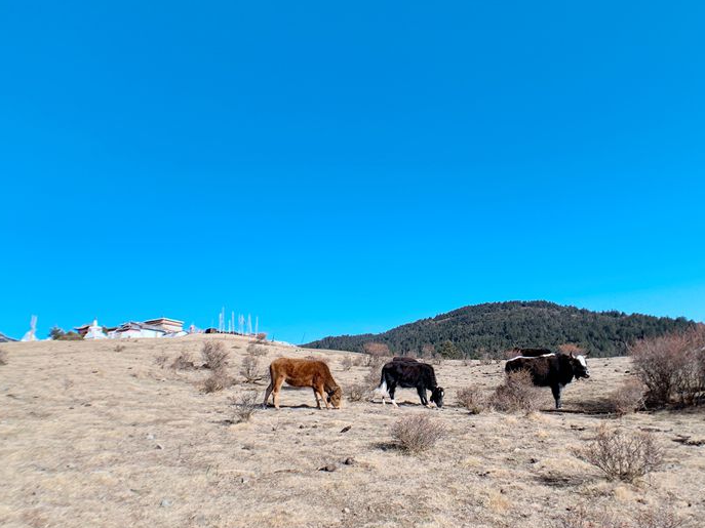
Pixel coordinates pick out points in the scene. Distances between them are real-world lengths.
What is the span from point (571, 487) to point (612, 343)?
72.0 metres

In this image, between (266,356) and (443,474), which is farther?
(266,356)

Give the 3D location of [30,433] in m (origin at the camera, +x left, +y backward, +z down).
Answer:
(5.73, -8.05, 3.09)

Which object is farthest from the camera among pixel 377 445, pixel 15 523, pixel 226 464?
pixel 377 445

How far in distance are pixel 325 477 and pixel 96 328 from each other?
54989mm

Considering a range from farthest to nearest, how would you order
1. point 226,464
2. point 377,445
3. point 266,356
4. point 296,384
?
point 266,356 > point 296,384 > point 377,445 > point 226,464

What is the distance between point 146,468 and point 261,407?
5.64 metres

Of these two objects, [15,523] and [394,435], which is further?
[394,435]

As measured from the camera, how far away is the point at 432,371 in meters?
15.1

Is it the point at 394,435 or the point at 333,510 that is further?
the point at 394,435

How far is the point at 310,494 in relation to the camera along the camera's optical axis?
17.8 feet

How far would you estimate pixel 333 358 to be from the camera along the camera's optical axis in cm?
3294

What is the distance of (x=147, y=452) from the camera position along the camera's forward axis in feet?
23.8

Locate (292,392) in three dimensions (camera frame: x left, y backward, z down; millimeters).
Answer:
(2164, -16328, 4864)

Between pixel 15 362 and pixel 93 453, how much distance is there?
49.6ft

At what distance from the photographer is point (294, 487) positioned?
18.6 ft

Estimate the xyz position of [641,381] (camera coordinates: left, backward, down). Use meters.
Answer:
(-8.55, -12.55, 3.56)

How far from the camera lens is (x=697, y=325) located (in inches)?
513

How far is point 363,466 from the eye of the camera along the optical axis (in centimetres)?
650

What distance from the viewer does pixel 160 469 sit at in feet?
20.9

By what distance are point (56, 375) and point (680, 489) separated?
16.4m

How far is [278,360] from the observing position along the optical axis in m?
12.6

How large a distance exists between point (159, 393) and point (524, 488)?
36.8ft
